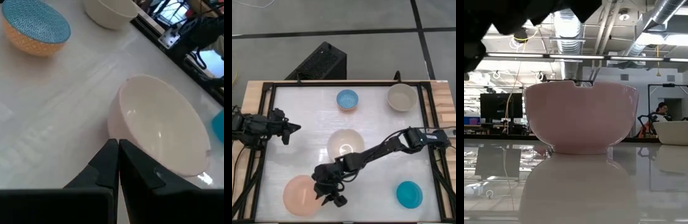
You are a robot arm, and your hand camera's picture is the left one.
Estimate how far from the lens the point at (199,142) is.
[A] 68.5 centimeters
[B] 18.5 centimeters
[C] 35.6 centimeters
[C] 35.6 centimeters

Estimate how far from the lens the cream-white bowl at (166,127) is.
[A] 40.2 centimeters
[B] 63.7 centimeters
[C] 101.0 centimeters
[A] 40.2 centimeters

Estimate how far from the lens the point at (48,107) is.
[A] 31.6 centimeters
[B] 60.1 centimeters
[A] 31.6 centimeters

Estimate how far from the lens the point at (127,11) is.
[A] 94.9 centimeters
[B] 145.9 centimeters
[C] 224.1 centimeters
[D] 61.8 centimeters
[D] 61.8 centimeters

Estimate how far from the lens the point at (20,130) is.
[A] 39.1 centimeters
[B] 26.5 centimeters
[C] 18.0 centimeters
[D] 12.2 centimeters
[B] 26.5 centimeters

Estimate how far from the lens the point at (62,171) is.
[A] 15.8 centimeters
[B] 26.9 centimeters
[B] 26.9 centimeters

